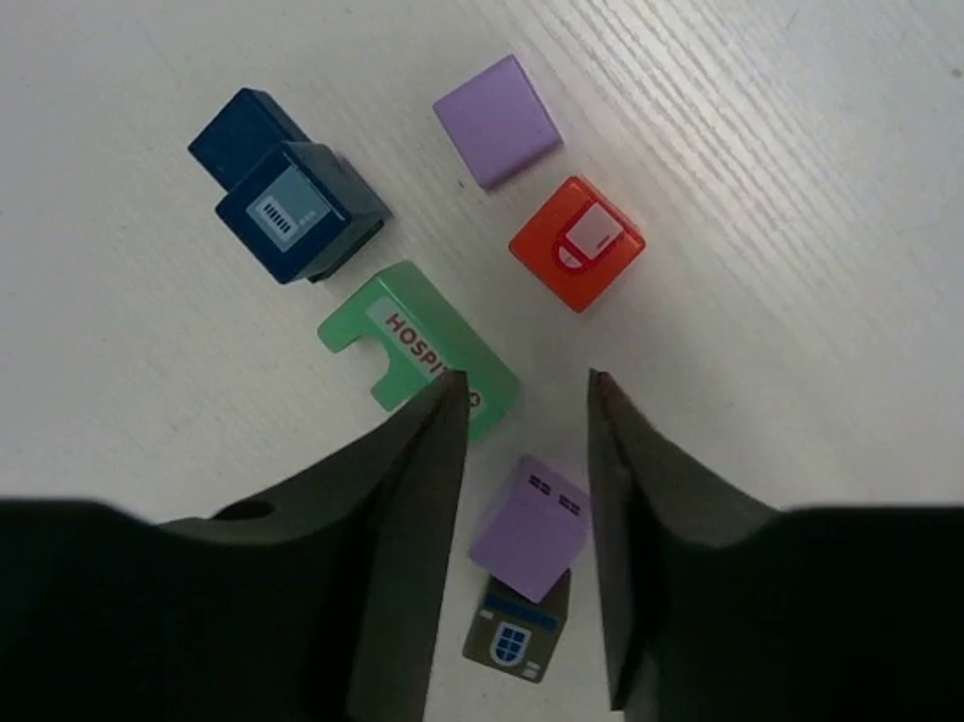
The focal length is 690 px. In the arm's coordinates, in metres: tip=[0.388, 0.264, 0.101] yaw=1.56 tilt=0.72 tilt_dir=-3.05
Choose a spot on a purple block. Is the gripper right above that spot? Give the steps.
Purple block: at (495, 118)
Going straight down, the gripper lands at: (561, 316)
Gap right in the image ~ -0.020 m
Gap up in the image ~ 0.064 m
Image right, in the arm's axes = (cos(yaw), sin(yaw)) = (cos(1.56), sin(1.56)) = (0.011, 1.000)
Image up, in the arm's axes = (-sin(yaw), cos(yaw)) = (-1.000, 0.011)
Move = gap right * image right + gap up * image up = -0.020 * (0.011, 1.000) + 0.064 * (-1.000, 0.011) = (-0.064, -0.019) m
New position = tip + move = (0.388, 0.264) + (-0.064, -0.019) = (0.324, 0.245) m
Distance to move = sqrt((-0.064)**2 + (-0.019)**2) = 0.067 m
Lined up (within 0.02 m)? 0.067 >= 0.02, so no
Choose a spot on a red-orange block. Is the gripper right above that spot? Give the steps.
Red-orange block: at (577, 244)
Going straight down, the gripper lands at: (561, 316)
Gap right in the image ~ 0.008 m
Gap up in the image ~ 0.026 m
Image right, in the arm's axes = (cos(yaw), sin(yaw)) = (cos(1.56), sin(1.56)) = (0.011, 1.000)
Image up, in the arm's axes = (-sin(yaw), cos(yaw)) = (-1.000, 0.011)
Move = gap right * image right + gap up * image up = 0.008 * (0.011, 1.000) + 0.026 * (-1.000, 0.011) = (-0.026, 0.008) m
New position = tip + move = (0.388, 0.264) + (-0.026, 0.008) = (0.362, 0.272) m
Distance to move = sqrt((-0.026)**2 + 0.008**2) = 0.027 m
Lined up (within 0.02 m)? 0.027 >= 0.02, so no
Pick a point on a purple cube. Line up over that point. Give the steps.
Purple cube: at (530, 538)
Going straight down, the gripper lands at: (561, 316)
Gap right in the image ~ -0.007 m
Gap up in the image ~ -0.069 m
Image right, in the arm's axes = (cos(yaw), sin(yaw)) = (cos(1.56), sin(1.56)) = (0.011, 1.000)
Image up, in the arm's axes = (-sin(yaw), cos(yaw)) = (-1.000, 0.011)
Move = gap right * image right + gap up * image up = -0.007 * (0.011, 1.000) + (-0.069) * (-1.000, 0.011) = (0.069, -0.008) m
New position = tip + move = (0.388, 0.264) + (0.069, -0.008) = (0.457, 0.256) m
Distance to move = sqrt(0.069**2 + (-0.008)**2) = 0.069 m
Lined up to begin with (within 0.02 m)? 0.069 >= 0.02, so no
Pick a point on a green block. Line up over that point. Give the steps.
Green block: at (398, 309)
Going straight down, the gripper lands at: (561, 316)
Gap right in the image ~ -0.047 m
Gap up in the image ~ 0.005 m
Image right, in the arm's axes = (cos(yaw), sin(yaw)) = (cos(1.56), sin(1.56)) = (0.011, 1.000)
Image up, in the arm's axes = (-sin(yaw), cos(yaw)) = (-1.000, 0.011)
Move = gap right * image right + gap up * image up = -0.047 * (0.011, 1.000) + 0.005 * (-1.000, 0.011) = (-0.006, -0.047) m
New position = tip + move = (0.388, 0.264) + (-0.006, -0.047) = (0.382, 0.217) m
Distance to move = sqrt((-0.006)**2 + (-0.047)**2) = 0.047 m
Lined up to begin with (within 0.02 m)? 0.047 >= 0.02, so no
